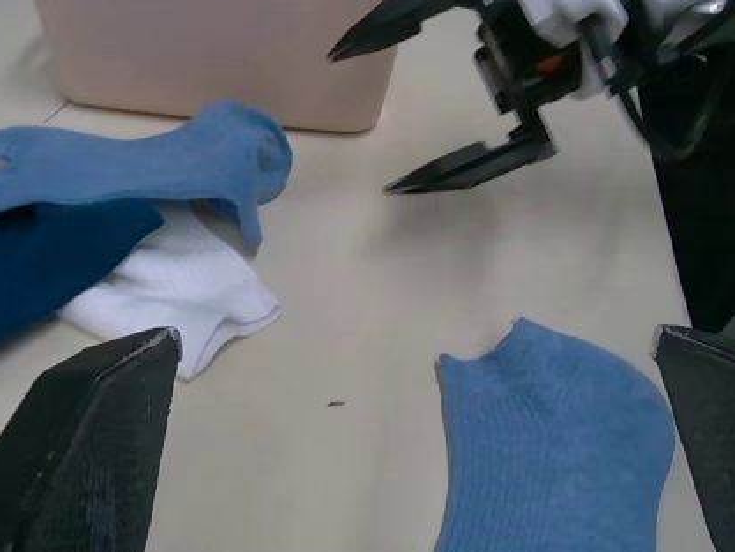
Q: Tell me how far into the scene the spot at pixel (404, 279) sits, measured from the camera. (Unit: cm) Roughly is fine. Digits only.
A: 36
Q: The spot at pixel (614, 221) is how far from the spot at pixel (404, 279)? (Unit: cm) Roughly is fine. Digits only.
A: 15
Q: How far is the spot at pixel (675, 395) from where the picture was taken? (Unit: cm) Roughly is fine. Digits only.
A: 9
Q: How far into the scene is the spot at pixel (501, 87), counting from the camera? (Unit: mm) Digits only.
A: 338
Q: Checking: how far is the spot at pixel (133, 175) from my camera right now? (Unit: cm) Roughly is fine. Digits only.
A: 35
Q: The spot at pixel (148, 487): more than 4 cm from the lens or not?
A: Yes.
